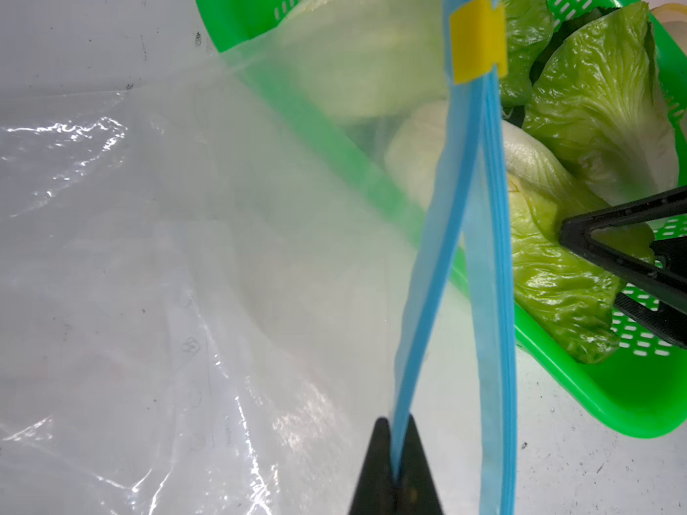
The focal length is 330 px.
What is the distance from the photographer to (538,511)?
252 mm

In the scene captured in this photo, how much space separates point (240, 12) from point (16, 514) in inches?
10.90

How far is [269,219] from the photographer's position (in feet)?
0.807

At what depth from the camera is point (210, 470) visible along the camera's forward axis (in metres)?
0.220

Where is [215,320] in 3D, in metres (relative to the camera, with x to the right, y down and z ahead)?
(-0.082, 0.038, 0.231)

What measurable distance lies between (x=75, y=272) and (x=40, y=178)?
58 mm

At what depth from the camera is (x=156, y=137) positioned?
0.241m

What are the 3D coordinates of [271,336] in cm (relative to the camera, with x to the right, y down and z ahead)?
(-4.7, 5.0, 23.6)

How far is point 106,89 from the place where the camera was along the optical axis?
23.9 centimetres

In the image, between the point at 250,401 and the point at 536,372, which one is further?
the point at 536,372

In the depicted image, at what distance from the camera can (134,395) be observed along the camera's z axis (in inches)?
8.62

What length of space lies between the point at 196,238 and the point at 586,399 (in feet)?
0.874

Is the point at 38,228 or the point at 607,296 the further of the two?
the point at 38,228

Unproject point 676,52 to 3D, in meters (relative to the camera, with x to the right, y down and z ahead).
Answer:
(0.262, -0.151, 0.218)

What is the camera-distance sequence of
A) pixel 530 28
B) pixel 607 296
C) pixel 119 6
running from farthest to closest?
pixel 119 6 > pixel 530 28 > pixel 607 296

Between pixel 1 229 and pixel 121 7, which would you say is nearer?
pixel 1 229

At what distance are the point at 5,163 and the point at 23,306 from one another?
81 mm

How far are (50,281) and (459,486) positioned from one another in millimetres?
298

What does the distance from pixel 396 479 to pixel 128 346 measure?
205 mm

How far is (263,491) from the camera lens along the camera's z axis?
0.732 feet

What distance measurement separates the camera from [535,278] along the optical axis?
0.622ft

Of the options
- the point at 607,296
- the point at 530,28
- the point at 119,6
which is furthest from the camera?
the point at 119,6

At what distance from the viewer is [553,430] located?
0.263 m
